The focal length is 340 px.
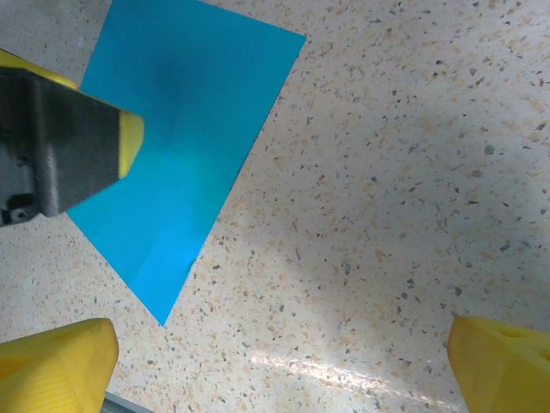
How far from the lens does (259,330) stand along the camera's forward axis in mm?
181

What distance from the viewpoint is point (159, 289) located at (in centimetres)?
22.2

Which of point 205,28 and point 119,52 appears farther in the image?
point 119,52

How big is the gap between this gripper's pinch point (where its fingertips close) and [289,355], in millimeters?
88

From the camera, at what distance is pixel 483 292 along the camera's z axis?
0.429 ft

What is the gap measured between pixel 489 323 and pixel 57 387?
101mm

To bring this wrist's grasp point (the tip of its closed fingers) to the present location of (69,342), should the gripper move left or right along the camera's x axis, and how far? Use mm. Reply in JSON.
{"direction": "left", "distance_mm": 49}

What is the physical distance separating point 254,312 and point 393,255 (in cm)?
8.1

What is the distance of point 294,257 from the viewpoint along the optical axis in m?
0.174

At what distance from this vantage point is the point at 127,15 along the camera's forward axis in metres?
0.262

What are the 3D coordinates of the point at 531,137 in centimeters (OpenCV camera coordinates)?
(9.7, -2.8, 12.6)

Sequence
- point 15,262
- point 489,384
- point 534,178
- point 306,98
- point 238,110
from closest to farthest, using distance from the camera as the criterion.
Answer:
point 489,384, point 534,178, point 306,98, point 238,110, point 15,262

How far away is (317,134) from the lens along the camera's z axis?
0.564 feet

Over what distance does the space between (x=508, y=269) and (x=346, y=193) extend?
0.072 metres

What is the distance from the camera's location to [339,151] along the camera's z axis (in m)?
0.165

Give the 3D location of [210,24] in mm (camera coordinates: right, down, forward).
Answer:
(-42, -120, 216)

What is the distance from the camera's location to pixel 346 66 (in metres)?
0.166

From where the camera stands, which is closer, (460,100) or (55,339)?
(55,339)

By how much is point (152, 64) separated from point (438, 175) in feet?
0.685

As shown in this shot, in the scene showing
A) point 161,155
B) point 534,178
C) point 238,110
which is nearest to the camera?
point 534,178

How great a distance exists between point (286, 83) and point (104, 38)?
0.190m

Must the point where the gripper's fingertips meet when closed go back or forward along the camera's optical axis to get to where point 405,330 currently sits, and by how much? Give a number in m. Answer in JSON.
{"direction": "forward", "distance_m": 0.051}

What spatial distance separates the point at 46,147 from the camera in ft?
0.446

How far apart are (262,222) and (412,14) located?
123 millimetres

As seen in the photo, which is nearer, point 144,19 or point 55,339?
point 55,339

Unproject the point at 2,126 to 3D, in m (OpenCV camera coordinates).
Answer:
(-0.102, -0.031, 0.124)

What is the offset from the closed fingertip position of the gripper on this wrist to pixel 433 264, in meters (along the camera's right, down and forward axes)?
(0.065, -0.012, 0.047)
